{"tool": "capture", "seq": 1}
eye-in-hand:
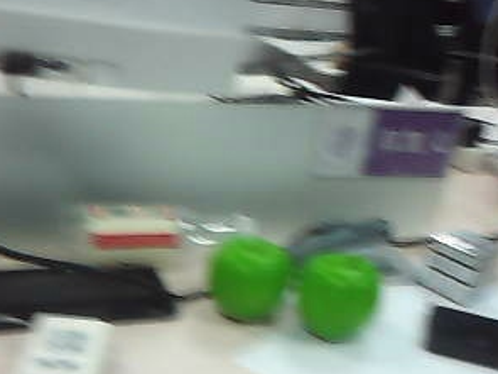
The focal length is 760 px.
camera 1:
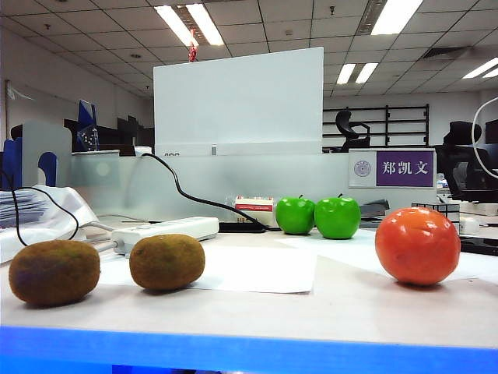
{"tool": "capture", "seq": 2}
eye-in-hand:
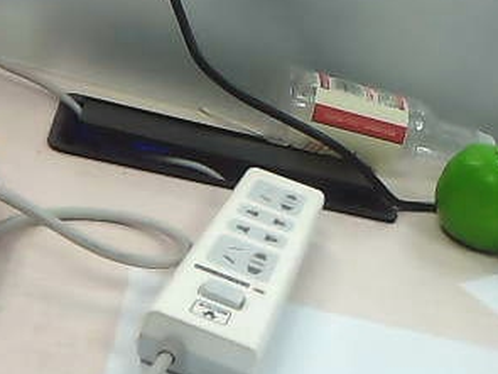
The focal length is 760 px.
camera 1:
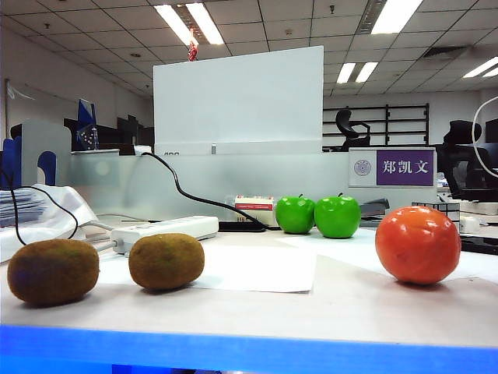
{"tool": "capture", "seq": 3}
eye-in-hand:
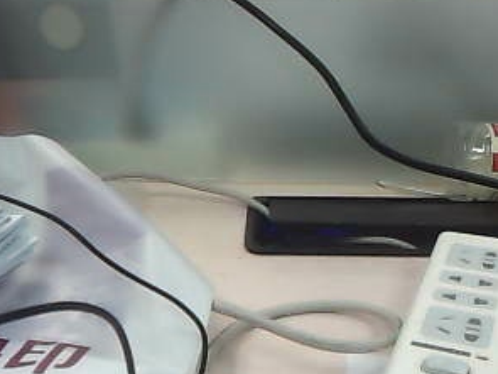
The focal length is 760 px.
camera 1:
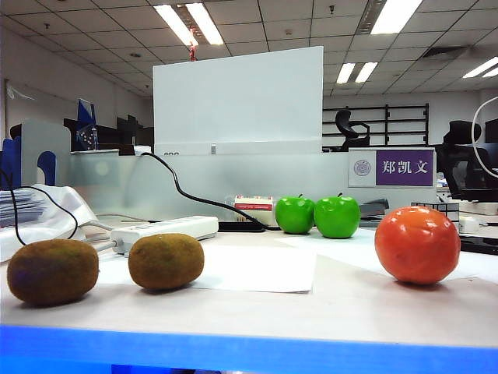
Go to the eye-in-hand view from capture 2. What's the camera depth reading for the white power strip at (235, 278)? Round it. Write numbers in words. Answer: Thirty-eight centimetres
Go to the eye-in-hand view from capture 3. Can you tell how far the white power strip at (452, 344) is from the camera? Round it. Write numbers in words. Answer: Thirty-eight centimetres
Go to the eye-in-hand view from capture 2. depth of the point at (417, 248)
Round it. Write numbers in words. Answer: Fifty-five centimetres
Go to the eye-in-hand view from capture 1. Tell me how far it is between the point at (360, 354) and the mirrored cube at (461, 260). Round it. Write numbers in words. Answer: Eighteen centimetres
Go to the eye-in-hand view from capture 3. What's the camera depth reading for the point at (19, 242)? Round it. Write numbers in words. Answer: Forty-four centimetres
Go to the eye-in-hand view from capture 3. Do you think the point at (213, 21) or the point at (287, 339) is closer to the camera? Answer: The point at (287, 339)
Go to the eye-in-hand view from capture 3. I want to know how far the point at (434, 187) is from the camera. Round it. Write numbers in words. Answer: Sixty-six centimetres
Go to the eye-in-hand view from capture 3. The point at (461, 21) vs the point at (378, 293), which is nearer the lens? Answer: The point at (378, 293)
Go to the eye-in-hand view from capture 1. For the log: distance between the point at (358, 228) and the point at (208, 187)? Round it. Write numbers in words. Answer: Seventeen centimetres
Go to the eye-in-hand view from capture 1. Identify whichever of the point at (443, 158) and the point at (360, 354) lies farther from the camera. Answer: The point at (443, 158)
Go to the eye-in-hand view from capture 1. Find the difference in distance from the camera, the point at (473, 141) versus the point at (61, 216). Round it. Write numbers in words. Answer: Fifty-two centimetres
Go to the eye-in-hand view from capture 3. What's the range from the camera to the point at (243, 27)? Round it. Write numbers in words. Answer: Sixty-five centimetres
